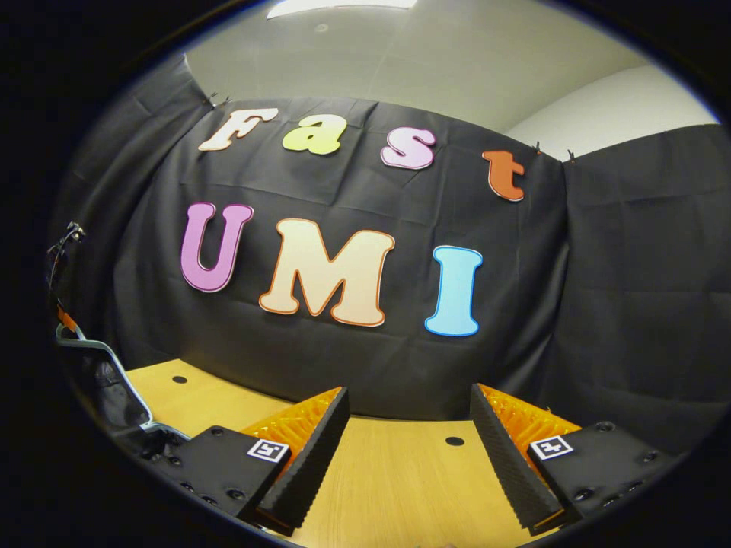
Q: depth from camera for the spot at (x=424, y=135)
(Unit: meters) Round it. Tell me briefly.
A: In this image, the depth of the spot at (x=424, y=135) is roughly 0.80m.
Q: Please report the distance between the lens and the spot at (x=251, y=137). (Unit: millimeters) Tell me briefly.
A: The camera sees the spot at (x=251, y=137) at a depth of 766mm.
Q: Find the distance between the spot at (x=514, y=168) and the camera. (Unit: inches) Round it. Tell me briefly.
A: Looking through the camera, the spot at (x=514, y=168) is about 31in away.
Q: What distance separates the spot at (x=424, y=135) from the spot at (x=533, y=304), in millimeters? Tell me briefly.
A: Going straight from the spot at (x=424, y=135) to the spot at (x=533, y=304) covers 831mm.
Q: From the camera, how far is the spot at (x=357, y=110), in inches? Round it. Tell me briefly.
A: The spot at (x=357, y=110) sits 32in from the camera.
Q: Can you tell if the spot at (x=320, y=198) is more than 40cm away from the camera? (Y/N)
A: Y
